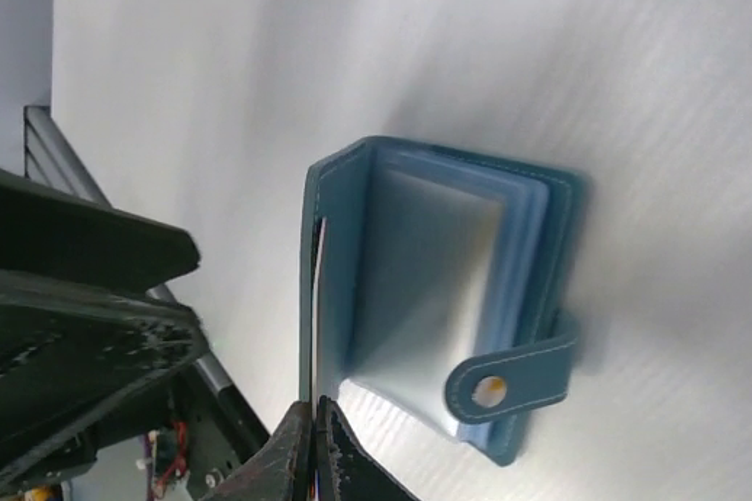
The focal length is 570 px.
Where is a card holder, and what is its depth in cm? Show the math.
Location: (449, 243)
Opposite edges: (302, 272), (575, 326)
Size in the image = √((575 - 302)² + (326 - 272)²) = 278 px
Physical size ≈ 8.8 cm
Distance = focal length · physical size / size in the image = 570 · 8.8 / 278 = 18.0 cm
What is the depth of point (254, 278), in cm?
30.8
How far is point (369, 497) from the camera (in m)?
0.085
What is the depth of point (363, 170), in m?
0.193
